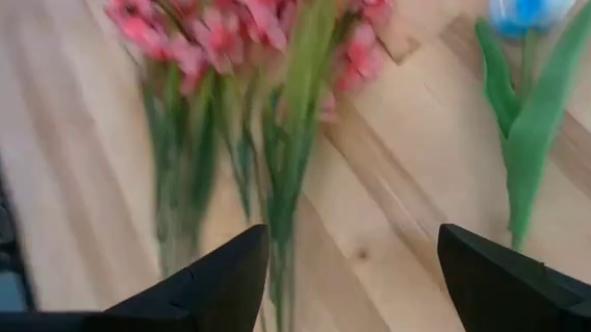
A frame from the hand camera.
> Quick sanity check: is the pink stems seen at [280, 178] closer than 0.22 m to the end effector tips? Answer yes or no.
Yes
